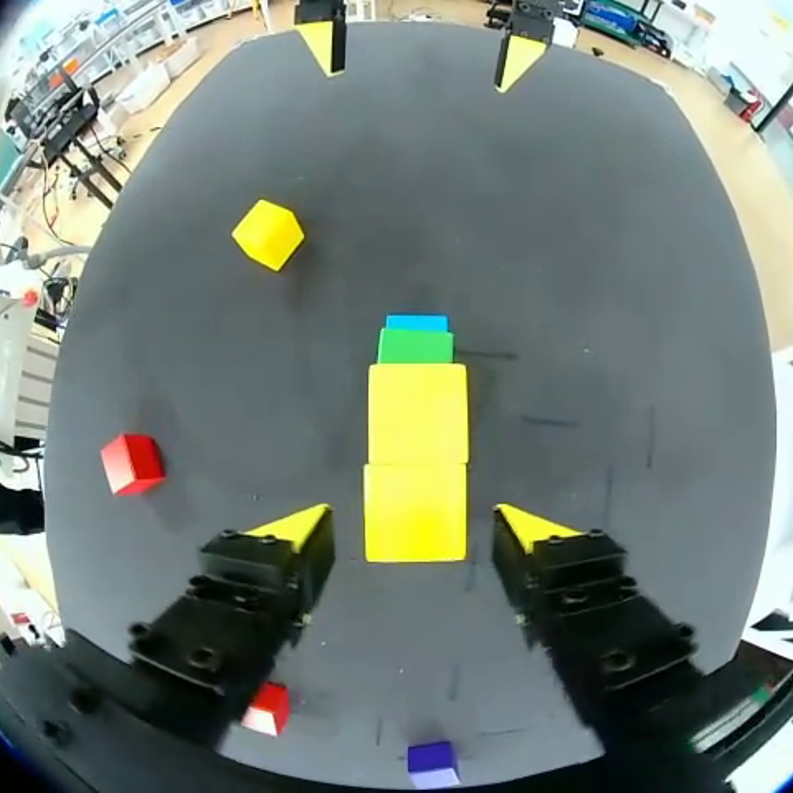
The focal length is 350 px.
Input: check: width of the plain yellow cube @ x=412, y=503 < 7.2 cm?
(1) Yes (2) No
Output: (1)
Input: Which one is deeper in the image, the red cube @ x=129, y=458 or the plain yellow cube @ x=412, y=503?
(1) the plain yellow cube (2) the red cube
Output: (2)
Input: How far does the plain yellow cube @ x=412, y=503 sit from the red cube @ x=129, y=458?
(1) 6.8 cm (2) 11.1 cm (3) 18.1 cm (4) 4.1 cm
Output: (3)
